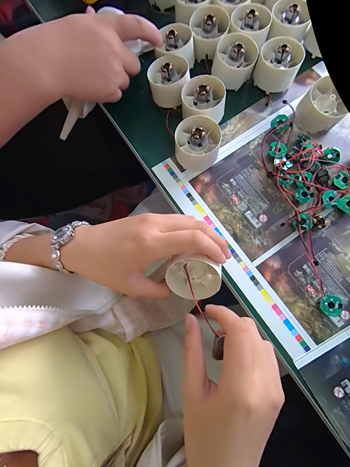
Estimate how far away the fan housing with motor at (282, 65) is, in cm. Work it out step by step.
Edge pixels: (293, 38), (266, 93)
Physical size ≈ 7.8 cm
Size in the image = sqrt((293 - 266)^2 + (93 - 38)^2) = 61 px
Focal length ≈ 210 px
Depth = focal length * physical size / size in the image = 210 * 7.8 / 61 = 26.9 cm
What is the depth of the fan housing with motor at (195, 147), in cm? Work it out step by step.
Edge pixels: (199, 115), (199, 172)
Physical size ≈ 6.8 cm
Size in the image = 172 - 115 = 57 px
Depth = focal length * physical size / size in the image = 210 * 6.8 / 57 = 25.1 cm
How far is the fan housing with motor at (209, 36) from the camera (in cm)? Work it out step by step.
Edge pixels: (209, 4), (209, 60)
Physical size ≈ 7.7 cm
Size in the image = 60 - 4 = 56 px
Depth = focal length * physical size / size in the image = 210 * 7.7 / 56 = 28.9 cm
